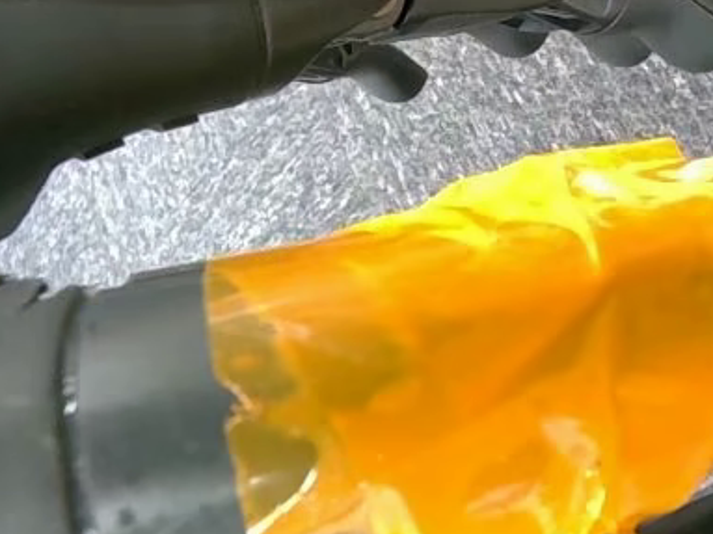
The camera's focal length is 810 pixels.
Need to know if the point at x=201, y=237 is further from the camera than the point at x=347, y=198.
Yep
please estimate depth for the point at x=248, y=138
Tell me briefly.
The camera is separated from the point at x=248, y=138 by 822 mm.
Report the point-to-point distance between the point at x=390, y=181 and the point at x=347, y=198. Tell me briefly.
Taking depth into account, the point at x=390, y=181 and the point at x=347, y=198 are 53 mm apart.
